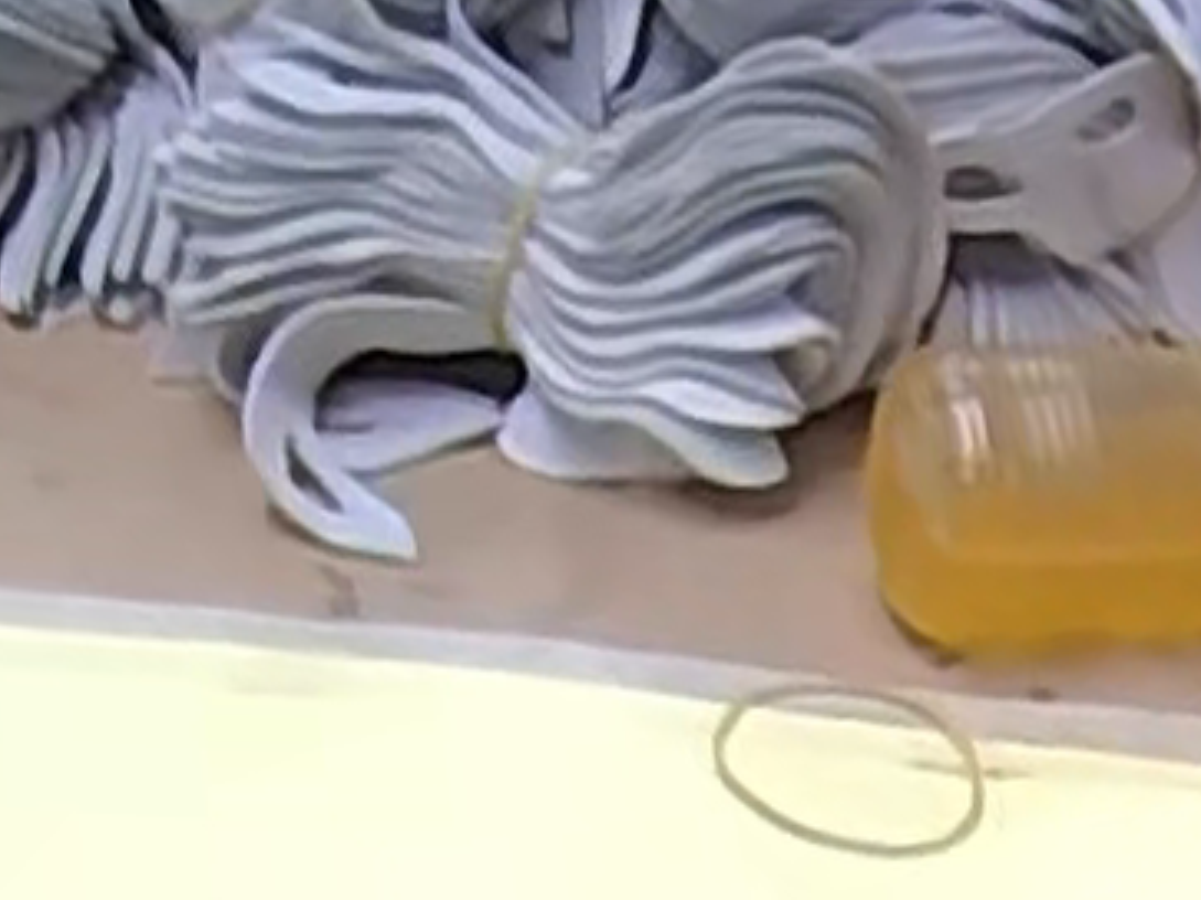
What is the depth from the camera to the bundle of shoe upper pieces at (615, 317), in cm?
48.2
